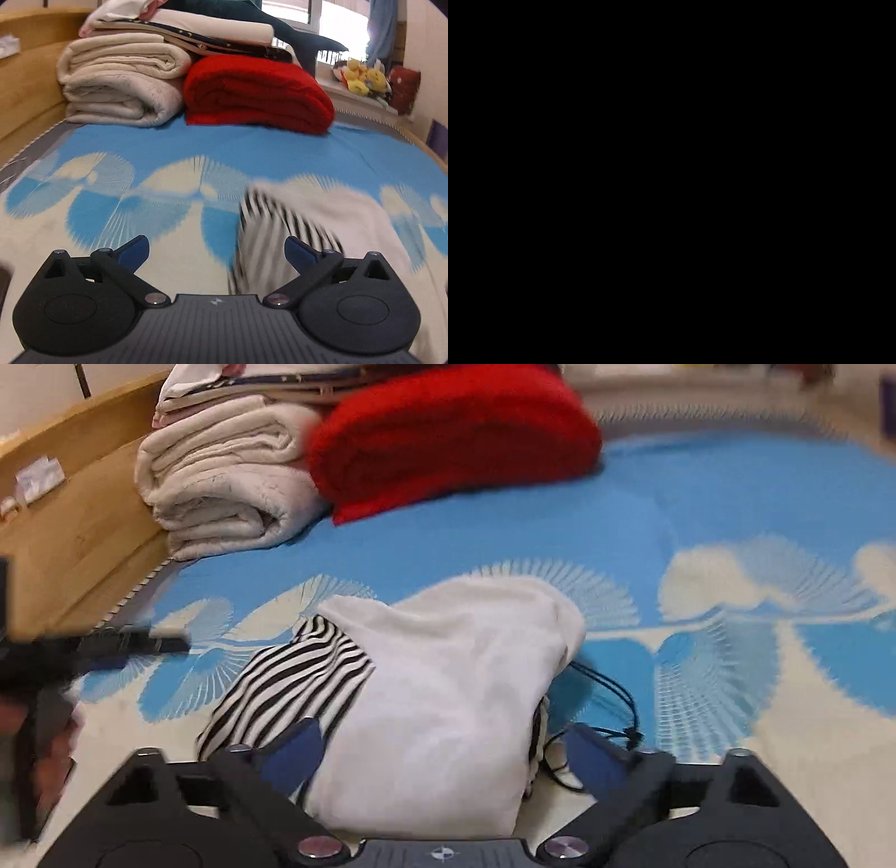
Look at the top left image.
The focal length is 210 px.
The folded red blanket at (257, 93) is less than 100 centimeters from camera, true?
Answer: yes
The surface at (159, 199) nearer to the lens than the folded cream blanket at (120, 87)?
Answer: yes
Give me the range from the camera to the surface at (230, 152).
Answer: roughly 59.8 centimeters
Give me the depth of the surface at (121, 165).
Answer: roughly 51.9 centimeters
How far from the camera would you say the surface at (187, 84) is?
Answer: roughly 65.9 centimeters
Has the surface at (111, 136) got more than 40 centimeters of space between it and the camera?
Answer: yes
